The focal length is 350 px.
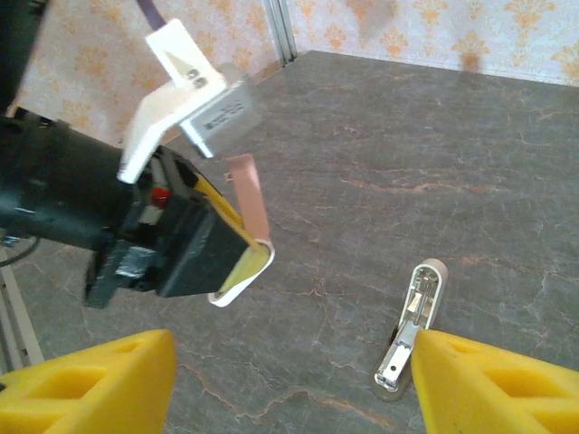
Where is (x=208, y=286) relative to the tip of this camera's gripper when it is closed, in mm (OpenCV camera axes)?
(-49, 6, 109)

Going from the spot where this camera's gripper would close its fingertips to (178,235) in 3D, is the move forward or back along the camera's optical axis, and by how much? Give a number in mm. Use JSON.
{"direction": "forward", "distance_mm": 87}

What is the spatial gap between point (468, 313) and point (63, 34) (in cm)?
68.2

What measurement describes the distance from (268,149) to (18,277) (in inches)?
15.57

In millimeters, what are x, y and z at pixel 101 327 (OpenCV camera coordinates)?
(-211, 125, 387)

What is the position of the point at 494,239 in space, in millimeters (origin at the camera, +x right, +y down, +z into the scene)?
(198, 25, 346)

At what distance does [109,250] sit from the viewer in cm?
16.3

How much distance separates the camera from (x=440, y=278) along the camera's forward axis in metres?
0.257

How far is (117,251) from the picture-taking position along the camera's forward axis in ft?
0.516

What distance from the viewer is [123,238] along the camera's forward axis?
6.20 inches

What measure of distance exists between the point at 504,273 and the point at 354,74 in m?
0.477

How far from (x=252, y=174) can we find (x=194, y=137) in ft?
0.222

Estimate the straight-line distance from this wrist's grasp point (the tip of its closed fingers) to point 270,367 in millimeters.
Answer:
240

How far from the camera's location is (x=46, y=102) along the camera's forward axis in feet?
1.886

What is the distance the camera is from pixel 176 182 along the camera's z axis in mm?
184

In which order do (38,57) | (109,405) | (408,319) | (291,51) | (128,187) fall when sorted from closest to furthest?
(109,405), (128,187), (408,319), (38,57), (291,51)

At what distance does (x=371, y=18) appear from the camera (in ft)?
2.125

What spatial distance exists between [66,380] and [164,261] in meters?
0.115

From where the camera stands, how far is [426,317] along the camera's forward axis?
0.273 meters

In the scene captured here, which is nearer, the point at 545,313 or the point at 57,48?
the point at 545,313

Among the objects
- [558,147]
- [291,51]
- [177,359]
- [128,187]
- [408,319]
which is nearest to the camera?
[128,187]

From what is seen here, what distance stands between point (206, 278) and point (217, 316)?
0.177m

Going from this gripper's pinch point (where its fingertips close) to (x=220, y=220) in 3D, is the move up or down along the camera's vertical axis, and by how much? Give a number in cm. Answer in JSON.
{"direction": "up", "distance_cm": 3.2}

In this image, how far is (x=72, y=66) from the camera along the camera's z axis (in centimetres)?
58.0

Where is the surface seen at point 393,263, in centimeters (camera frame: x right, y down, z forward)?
(10.1, 5.0, 35.5)

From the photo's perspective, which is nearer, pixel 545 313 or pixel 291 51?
pixel 545 313

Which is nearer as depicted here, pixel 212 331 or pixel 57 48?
pixel 212 331
